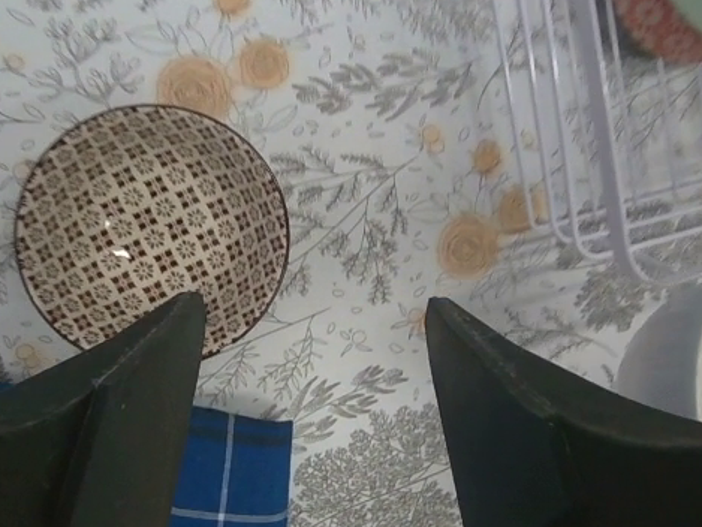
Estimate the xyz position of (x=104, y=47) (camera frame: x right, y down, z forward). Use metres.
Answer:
(-0.128, -0.112, 0.293)

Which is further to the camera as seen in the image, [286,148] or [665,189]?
[665,189]

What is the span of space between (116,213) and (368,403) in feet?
0.590

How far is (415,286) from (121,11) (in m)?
0.222

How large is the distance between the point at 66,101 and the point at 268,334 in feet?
0.539

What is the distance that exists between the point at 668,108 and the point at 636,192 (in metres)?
0.058

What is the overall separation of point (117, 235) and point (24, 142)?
6.7 centimetres

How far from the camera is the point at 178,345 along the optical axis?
0.395ft

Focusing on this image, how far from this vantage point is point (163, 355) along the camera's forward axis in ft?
0.359

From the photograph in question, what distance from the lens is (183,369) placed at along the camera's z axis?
126 millimetres

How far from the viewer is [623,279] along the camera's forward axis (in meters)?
0.392

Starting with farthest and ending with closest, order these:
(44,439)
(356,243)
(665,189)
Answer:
(665,189) > (356,243) > (44,439)

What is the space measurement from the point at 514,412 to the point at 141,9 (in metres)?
0.293

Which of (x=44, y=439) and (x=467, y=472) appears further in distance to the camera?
(x=467, y=472)

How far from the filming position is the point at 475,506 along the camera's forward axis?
0.106m

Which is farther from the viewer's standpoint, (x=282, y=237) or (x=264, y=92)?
(x=264, y=92)

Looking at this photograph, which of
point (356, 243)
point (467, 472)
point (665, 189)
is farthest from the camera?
point (665, 189)

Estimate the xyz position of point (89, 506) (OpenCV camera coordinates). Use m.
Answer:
(-0.034, 0.032, 0.075)

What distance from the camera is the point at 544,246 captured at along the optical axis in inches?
14.71

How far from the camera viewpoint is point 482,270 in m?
0.364

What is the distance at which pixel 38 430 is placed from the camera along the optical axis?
0.063 meters

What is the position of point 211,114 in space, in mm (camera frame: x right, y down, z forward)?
(-75, -80, 311)

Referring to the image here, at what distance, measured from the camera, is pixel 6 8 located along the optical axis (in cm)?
27.8
